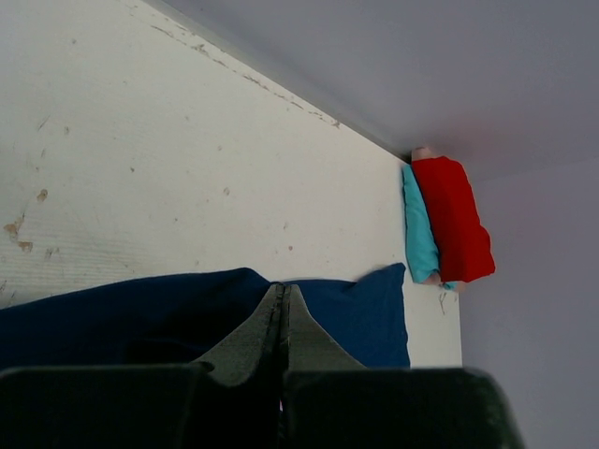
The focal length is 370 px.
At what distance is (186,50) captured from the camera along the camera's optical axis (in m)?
0.37

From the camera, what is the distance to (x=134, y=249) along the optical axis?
0.30 metres

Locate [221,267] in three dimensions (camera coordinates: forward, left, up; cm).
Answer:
(36.5, 8.4, -4.0)

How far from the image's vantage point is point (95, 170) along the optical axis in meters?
0.29

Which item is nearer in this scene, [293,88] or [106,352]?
[106,352]

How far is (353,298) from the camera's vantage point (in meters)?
0.51

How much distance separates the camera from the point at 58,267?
0.862 ft

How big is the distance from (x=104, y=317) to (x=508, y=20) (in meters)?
0.47

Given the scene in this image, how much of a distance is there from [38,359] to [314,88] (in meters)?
0.43

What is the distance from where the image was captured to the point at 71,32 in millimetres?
289

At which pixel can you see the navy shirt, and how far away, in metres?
[375, 318], 0.549 metres

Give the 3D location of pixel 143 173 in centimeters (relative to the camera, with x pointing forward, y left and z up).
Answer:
(31.9, 14.2, 4.7)

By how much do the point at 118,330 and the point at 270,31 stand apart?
0.34 meters

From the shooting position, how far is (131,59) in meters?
0.32

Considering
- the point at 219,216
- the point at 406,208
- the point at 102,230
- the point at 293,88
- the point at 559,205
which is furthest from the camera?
the point at 559,205

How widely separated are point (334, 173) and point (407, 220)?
20.5 centimetres

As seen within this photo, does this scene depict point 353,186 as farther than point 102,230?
Yes

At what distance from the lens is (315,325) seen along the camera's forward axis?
98 millimetres
